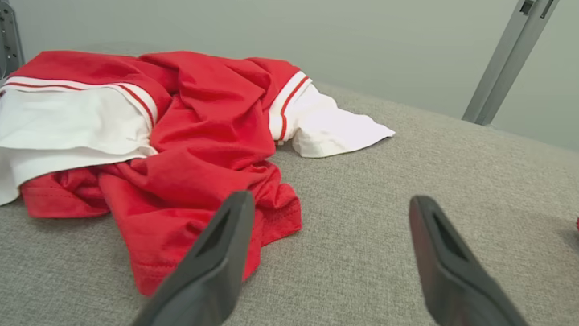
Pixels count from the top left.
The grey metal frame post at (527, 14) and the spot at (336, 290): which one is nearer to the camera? The spot at (336, 290)
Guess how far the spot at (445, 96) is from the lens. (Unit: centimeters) 75.1 centimeters
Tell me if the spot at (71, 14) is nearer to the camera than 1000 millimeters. Yep
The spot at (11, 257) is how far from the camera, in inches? 8.0 inches
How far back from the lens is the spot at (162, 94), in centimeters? 29.3 centimeters
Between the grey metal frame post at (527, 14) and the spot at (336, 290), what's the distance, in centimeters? 67.4 centimeters
